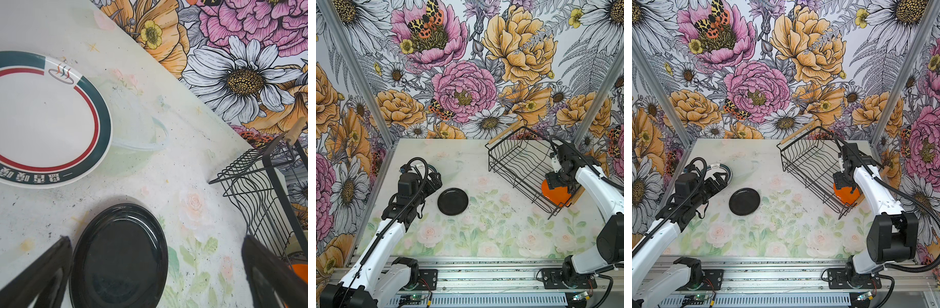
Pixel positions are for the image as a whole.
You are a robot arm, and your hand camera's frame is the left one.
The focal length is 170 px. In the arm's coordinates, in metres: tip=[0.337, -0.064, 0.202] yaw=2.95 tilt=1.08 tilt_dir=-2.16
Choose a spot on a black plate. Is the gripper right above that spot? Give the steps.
Black plate: pixel (120, 256)
Where the gripper would land: (71, 248)
Error right in the picture: about 0.066 m
Error up in the picture: about -0.010 m
Picture right, in the arm's axes = (cos(yaw), sin(yaw)) = (cos(2.95), sin(2.95)) = (-0.982, 0.190)
Picture up, in the arm's axes = (-sin(yaw), cos(yaw)) = (-0.190, -0.982)
Move = error right * picture right + error up * picture up = 0.066 * (-0.982, 0.190) + (-0.010) * (-0.190, -0.982) = (-0.063, 0.022) m
Goal = tip + move = (0.337, -0.064) + (-0.063, 0.022) = (0.274, -0.042) m
Length of the move = sqrt((-0.063)^2 + 0.022^2) = 0.067 m
Lined up (within 0.02 m)? 0.067 >= 0.02, so no
